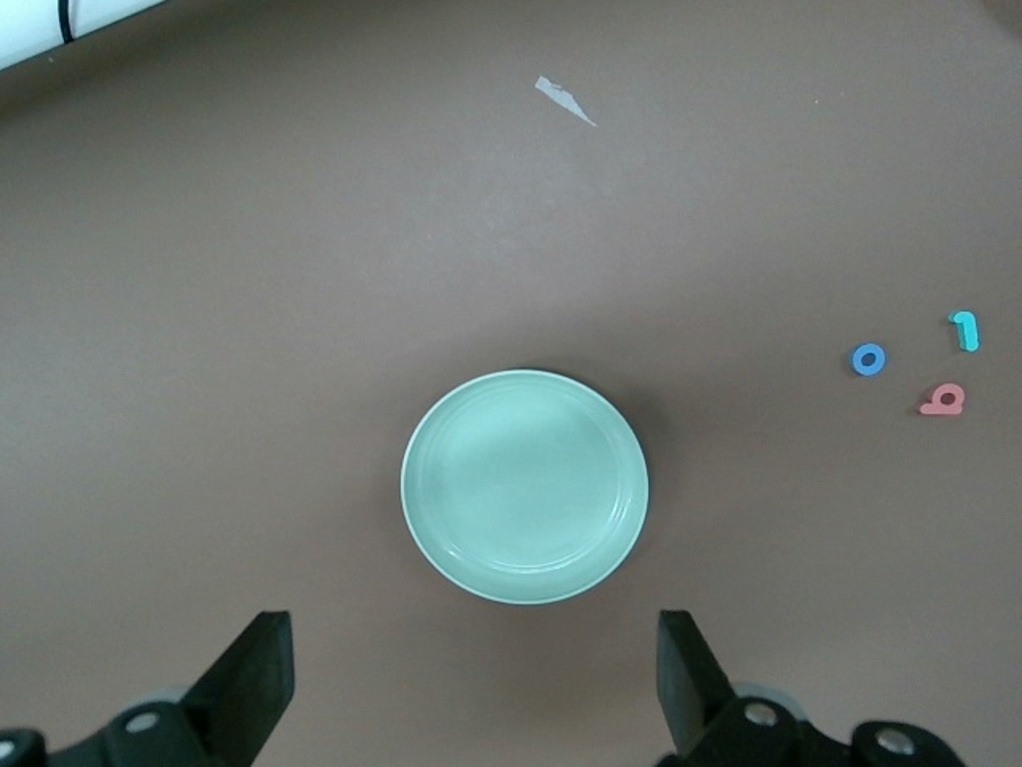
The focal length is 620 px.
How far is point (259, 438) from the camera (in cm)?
51.9
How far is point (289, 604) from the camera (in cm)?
54.8
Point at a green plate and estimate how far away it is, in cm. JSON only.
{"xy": [522, 472], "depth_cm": 50.7}
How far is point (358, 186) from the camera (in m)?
0.475
